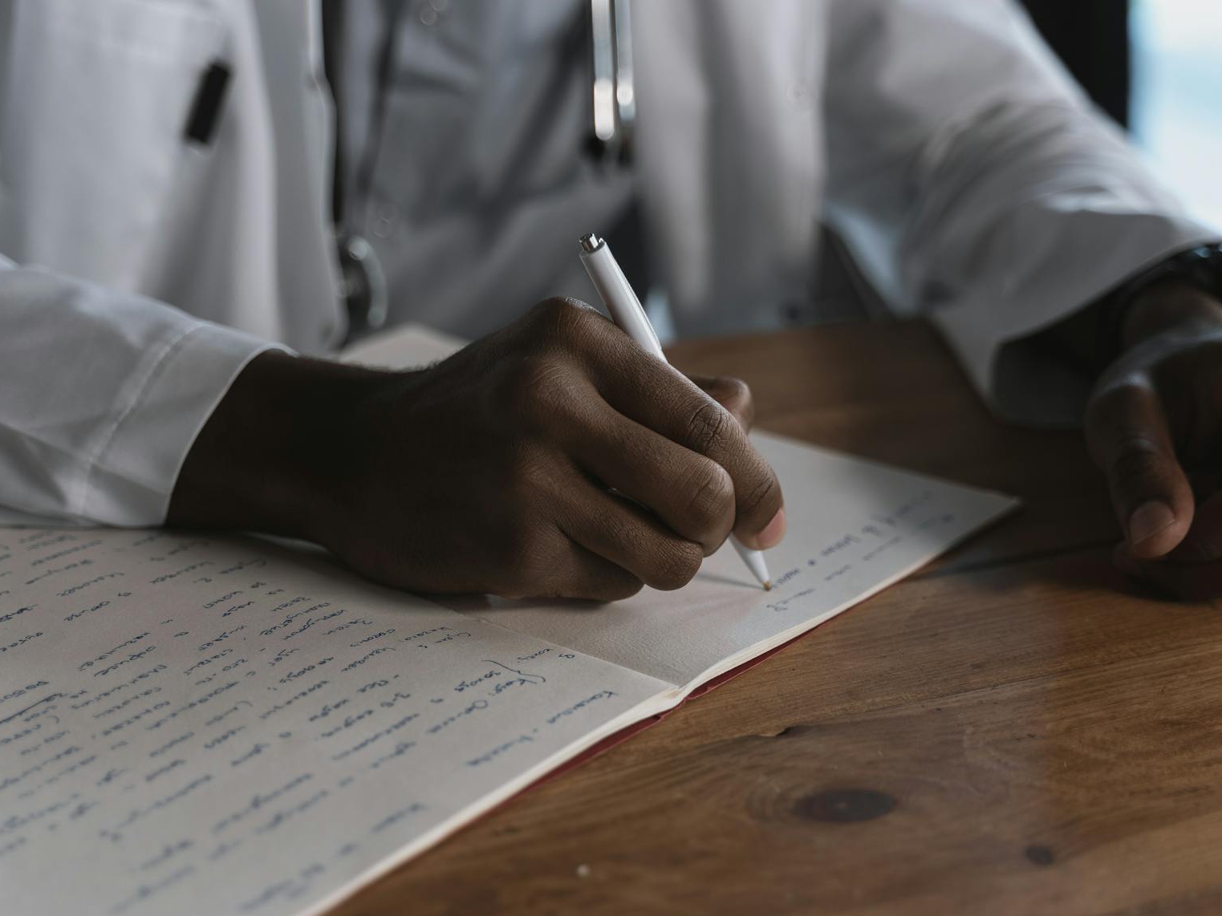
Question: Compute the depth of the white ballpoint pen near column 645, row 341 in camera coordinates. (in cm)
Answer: 56.3

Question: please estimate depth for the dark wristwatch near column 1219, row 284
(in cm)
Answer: 68.9

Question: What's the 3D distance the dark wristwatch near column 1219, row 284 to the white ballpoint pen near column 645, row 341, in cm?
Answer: 26.0

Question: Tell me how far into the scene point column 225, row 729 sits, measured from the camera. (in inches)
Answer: 19.1

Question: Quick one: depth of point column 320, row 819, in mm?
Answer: 451

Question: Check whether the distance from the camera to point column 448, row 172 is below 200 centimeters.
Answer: Yes

